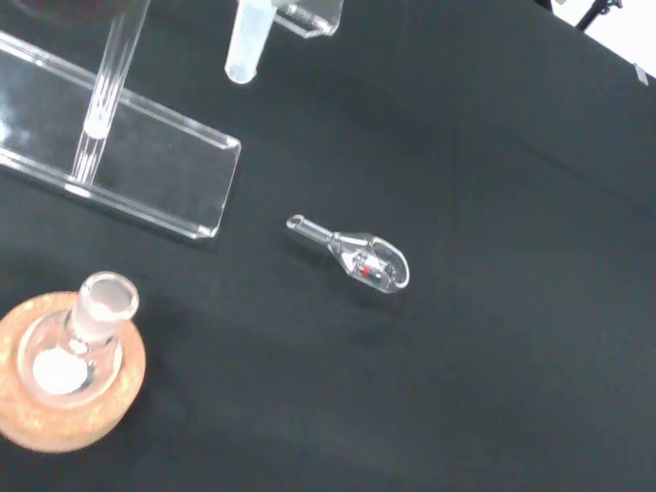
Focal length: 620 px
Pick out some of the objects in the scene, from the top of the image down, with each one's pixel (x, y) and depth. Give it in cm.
1. small clear glass flask: [370, 259], 49.6 cm
2. small clear glass flask: [69, 358], 31.2 cm

